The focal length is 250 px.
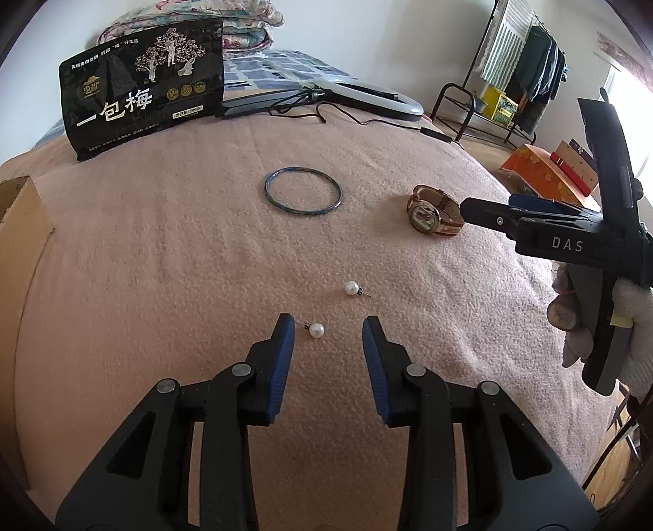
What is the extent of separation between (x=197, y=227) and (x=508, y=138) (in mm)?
3369

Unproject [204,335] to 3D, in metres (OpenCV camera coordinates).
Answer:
(-0.068, 0.039, 0.126)

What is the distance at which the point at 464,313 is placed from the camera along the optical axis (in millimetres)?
173

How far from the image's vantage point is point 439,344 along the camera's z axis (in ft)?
0.499

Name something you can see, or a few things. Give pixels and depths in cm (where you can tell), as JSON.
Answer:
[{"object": "blue bangle", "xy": [303, 192]}, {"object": "cardboard box", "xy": [21, 229]}, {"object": "red-strapped watch", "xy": [432, 212], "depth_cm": 20.8}, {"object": "black snack bag", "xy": [145, 93], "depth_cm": 20.3}, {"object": "clothes rack", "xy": [511, 73]}]

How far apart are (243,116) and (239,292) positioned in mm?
283

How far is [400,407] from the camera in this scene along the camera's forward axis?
5.9 cm

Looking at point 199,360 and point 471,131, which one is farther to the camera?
point 471,131

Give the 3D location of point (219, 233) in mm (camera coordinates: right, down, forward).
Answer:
(-77, -22, 170)

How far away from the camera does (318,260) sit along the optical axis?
0.174 meters

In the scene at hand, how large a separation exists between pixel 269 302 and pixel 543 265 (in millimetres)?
339

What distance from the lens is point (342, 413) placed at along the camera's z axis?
4.59 inches

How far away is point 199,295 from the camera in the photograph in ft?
0.457

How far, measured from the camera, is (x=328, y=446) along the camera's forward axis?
0.342 feet

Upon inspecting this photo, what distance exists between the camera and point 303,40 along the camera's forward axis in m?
1.039

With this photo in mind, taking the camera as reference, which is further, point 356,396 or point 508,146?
point 508,146

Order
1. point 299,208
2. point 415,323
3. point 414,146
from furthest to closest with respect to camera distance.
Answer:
point 414,146
point 299,208
point 415,323

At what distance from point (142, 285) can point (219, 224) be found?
0.239 feet
